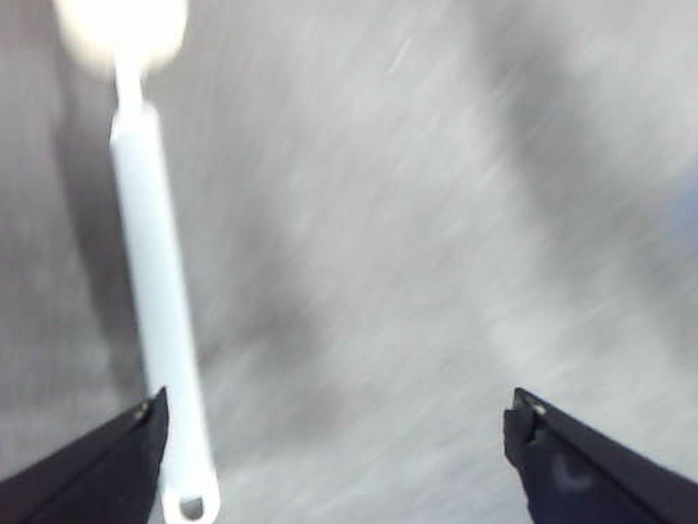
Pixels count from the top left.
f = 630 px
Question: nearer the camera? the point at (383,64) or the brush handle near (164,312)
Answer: The brush handle near (164,312)

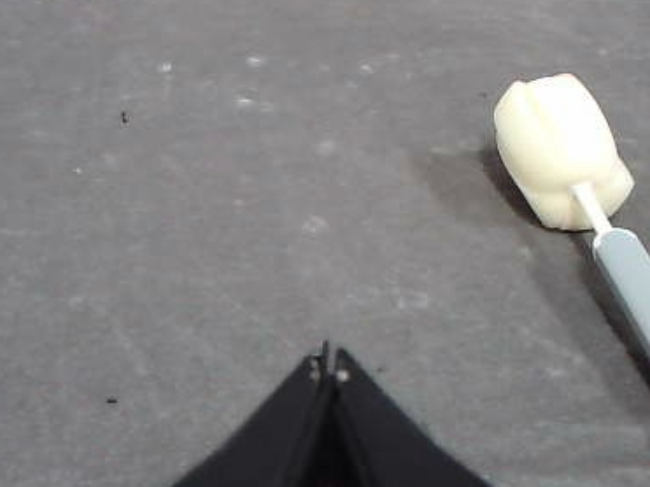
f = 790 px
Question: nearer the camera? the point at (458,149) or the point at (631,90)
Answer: The point at (458,149)

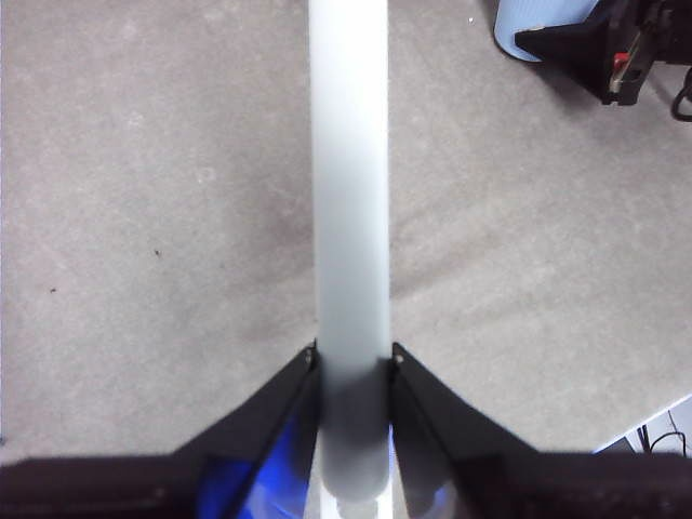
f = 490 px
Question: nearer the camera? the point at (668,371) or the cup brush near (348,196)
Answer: The cup brush near (348,196)

